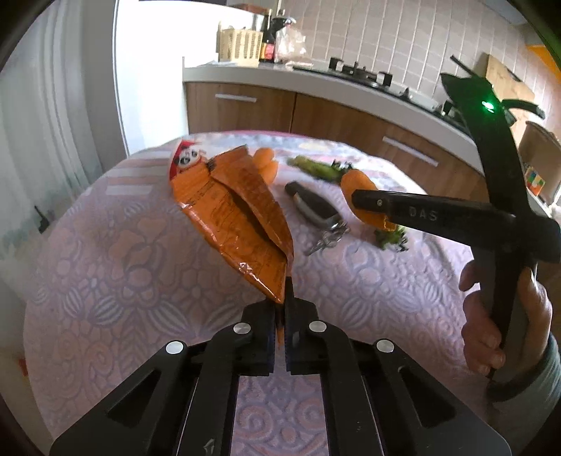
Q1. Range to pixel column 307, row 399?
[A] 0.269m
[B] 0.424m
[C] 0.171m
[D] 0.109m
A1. D

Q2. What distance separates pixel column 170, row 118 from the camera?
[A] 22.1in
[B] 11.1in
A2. A

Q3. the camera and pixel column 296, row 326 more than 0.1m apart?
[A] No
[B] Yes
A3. A

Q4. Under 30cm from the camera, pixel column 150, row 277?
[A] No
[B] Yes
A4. B

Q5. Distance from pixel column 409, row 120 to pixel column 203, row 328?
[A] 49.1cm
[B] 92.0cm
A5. A

